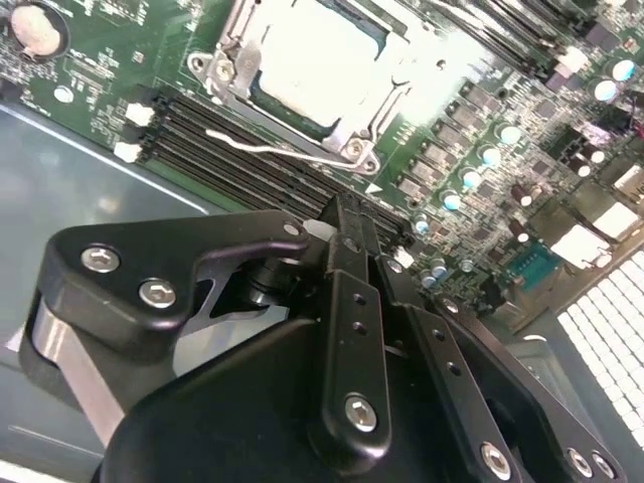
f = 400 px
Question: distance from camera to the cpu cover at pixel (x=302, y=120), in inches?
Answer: roughly 7 in

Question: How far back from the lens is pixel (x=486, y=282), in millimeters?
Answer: roughly 236 mm

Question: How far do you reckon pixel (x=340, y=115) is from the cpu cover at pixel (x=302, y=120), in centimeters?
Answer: roughly 2 cm

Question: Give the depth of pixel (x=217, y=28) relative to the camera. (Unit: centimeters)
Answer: roughly 17 cm

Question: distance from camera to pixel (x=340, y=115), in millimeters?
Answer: roughly 184 mm

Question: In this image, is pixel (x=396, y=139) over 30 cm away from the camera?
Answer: nope

